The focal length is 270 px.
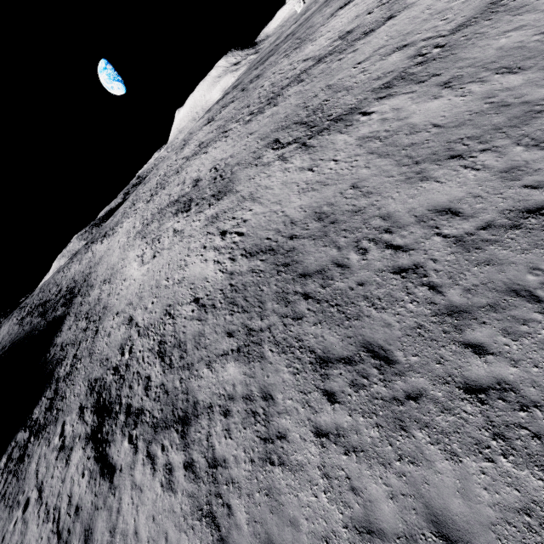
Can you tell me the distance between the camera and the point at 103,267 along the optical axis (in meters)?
43.4

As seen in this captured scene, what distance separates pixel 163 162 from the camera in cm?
7494

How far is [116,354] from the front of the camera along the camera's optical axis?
18.9m

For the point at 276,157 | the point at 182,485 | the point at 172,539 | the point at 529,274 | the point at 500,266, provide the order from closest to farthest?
the point at 529,274 → the point at 500,266 → the point at 172,539 → the point at 182,485 → the point at 276,157

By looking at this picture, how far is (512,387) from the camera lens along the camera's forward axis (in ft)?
20.2

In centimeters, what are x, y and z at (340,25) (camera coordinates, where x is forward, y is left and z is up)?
(3406, -857, 3092)

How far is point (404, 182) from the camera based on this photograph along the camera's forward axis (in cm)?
1192

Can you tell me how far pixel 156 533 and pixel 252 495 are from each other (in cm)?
400

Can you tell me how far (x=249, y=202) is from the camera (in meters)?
20.0

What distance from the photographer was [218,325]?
44.8ft

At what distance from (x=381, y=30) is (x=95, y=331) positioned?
123 feet

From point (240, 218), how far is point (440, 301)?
560 inches

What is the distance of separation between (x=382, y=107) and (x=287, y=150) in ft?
24.0

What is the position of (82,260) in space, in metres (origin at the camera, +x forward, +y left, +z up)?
(59.50, 41.37, 2.51)

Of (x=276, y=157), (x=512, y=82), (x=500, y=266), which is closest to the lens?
(x=500, y=266)

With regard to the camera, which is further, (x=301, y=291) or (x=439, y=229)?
(x=301, y=291)

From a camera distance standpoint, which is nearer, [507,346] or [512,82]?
[507,346]

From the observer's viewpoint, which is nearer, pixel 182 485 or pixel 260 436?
pixel 260 436

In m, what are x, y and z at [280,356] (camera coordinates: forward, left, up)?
(10.27, -0.34, -3.19)

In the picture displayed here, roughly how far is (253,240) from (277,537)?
12852mm

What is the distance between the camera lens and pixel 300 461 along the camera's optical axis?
7.74 meters

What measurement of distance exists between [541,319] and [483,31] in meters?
17.5

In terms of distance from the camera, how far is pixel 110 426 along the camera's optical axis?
14.1 m
